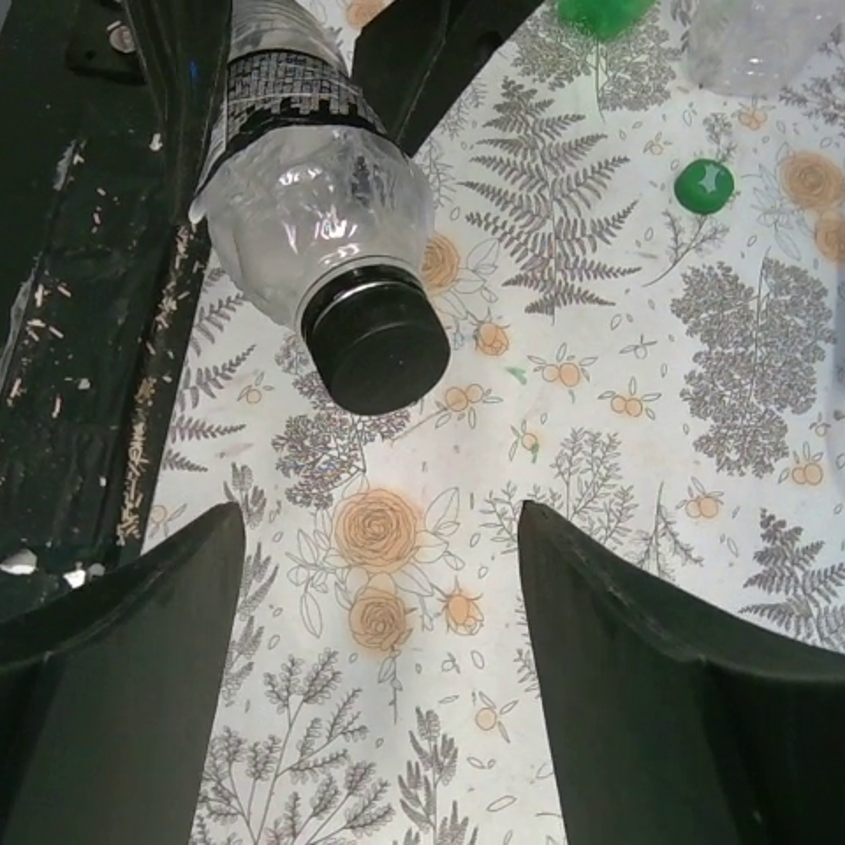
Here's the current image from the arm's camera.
Does a 1.7 centimetres opening suffice to grasp the small black round plastic cap across its width? Answer yes or no.
No.
Give me the range from the camera to the green bottle. Report lengths in centimeters.
41.9 centimetres.
What's the distance from my viewpoint to the small black round plastic cap? Report lengths in centimeters.
14.4 centimetres.
